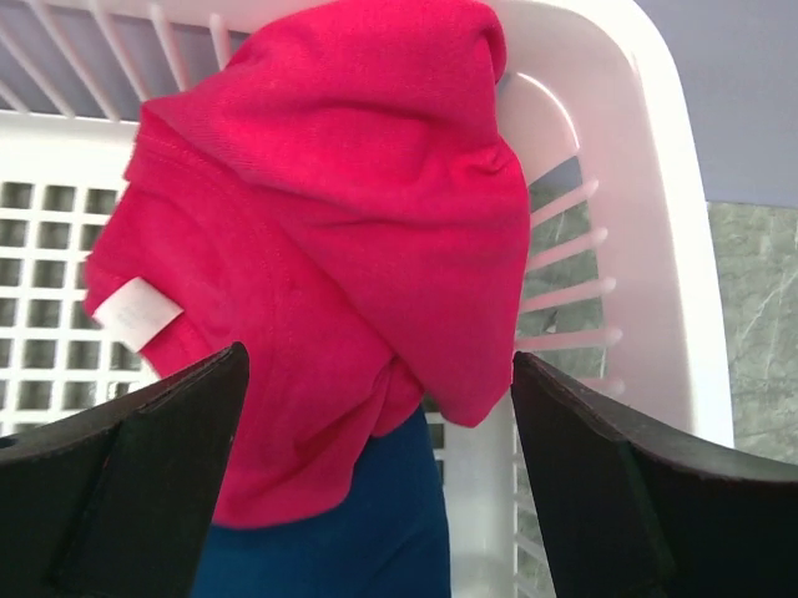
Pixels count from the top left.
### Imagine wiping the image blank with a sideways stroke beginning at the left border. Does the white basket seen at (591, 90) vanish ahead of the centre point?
no

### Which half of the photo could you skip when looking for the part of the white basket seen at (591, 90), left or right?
left

